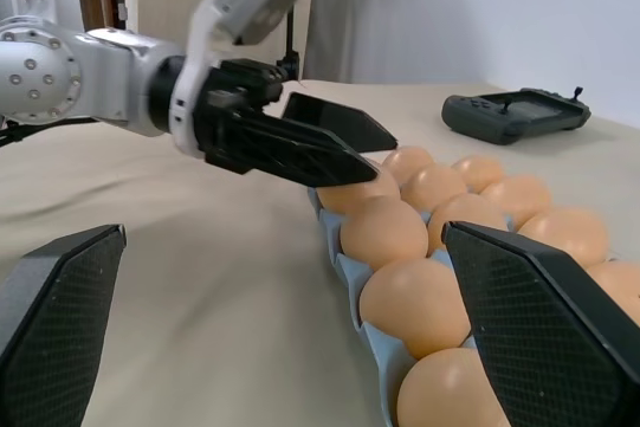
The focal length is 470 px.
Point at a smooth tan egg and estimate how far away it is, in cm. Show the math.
Pixel: (383, 232)
Opposite edges: (341, 243), (421, 221)
Size in pixels = √((421 - 341)² + (243 - 221)²) = 83 px
Real size ≈ 4.1 cm
Distance from the camera = focal length × real size / size in pixels = 470 × 4.1 / 83 = 23.2 cm
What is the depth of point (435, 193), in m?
0.272
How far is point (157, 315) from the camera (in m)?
0.226
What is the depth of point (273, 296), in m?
0.246
